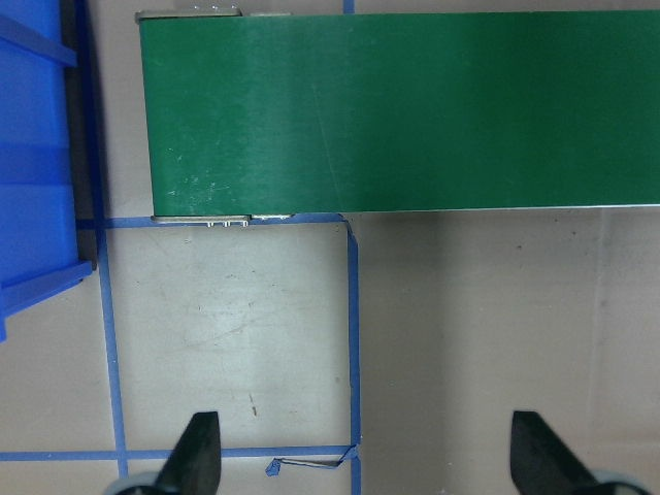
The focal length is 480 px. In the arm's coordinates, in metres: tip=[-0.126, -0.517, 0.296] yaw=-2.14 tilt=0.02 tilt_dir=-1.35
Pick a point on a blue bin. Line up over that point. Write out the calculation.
Blue bin: pixel (39, 265)
Going straight down, the gripper lands at: (344, 276)
Error right in the picture ≈ -0.253 m
Error up in the picture ≈ 0.026 m
Picture right, in the arm's axes = (cos(yaw), sin(yaw)) = (cos(-2.14), sin(-2.14)) = (-0.539, -0.842)
Picture up, in the arm's axes = (-sin(yaw), cos(yaw)) = (0.842, -0.539)
Move = error right × picture right + error up × picture up = -0.253 × (-0.539, -0.842) + 0.026 × (0.842, -0.539) = (0.158, 0.199) m
Target = tip + move = (-0.126, -0.517) + (0.158, 0.199) = (0.032, -0.318) m
Distance to move = √(0.158² + 0.199²) = 0.254 m
Lined up to begin with (within 0.02 m)? 0.254 ≥ 0.02, so no
